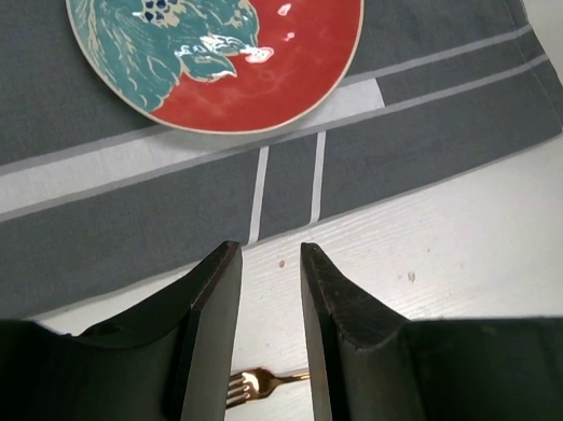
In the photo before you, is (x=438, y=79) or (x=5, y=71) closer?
(x=5, y=71)

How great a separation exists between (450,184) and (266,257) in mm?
168

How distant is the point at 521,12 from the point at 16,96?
0.416m

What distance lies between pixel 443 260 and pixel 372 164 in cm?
10.2

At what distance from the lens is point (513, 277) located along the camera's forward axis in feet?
1.191

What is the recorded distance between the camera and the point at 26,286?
11.17 inches

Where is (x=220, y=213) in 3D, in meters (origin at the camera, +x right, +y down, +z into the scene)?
(-0.045, 0.002, 0.311)

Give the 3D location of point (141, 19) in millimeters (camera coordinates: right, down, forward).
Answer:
(-102, -140, 305)

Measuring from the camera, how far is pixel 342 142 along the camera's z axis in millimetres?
335

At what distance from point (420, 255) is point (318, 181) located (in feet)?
0.349

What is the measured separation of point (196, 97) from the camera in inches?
11.99

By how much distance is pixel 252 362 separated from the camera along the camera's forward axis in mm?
319

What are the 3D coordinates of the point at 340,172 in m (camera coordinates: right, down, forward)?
(0.046, -0.030, 0.331)

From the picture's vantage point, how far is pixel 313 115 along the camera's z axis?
0.333 meters

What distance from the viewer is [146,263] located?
30.0 centimetres

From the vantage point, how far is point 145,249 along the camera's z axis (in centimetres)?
30.0

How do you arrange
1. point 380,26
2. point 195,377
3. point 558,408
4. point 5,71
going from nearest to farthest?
1. point 558,408
2. point 195,377
3. point 5,71
4. point 380,26

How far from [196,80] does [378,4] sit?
16.4cm

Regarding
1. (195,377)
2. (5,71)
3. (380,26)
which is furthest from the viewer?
(380,26)

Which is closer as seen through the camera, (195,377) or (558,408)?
(558,408)

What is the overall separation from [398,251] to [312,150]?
0.109m

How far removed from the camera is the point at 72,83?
0.981 ft
